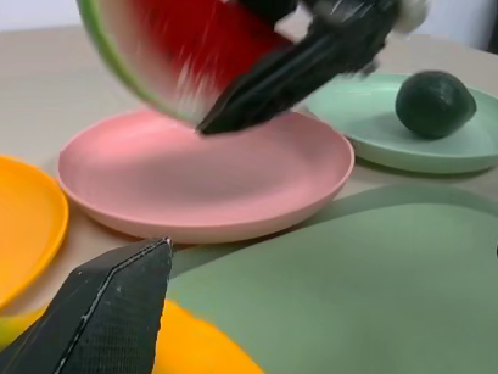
Edge to edge, the avocado spans 5.6 centimetres.
The distance from the camera to the avocado is 38.7 centimetres.
